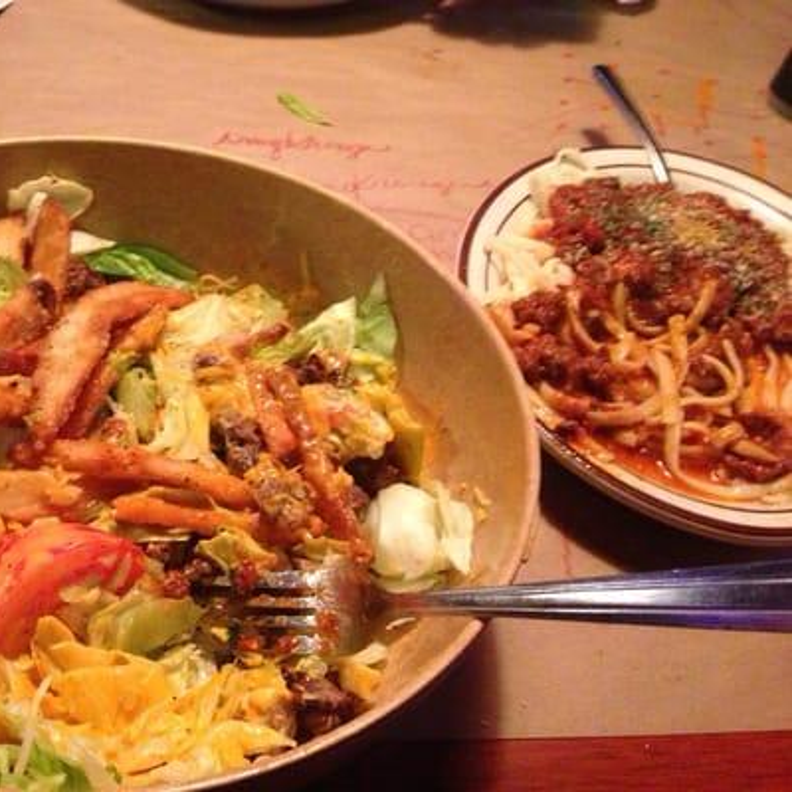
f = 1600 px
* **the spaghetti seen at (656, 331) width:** 6.5 inches
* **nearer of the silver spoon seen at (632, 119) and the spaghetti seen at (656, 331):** the spaghetti
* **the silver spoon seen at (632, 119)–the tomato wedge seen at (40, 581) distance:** 17.1 inches
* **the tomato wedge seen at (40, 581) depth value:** 18.1 inches
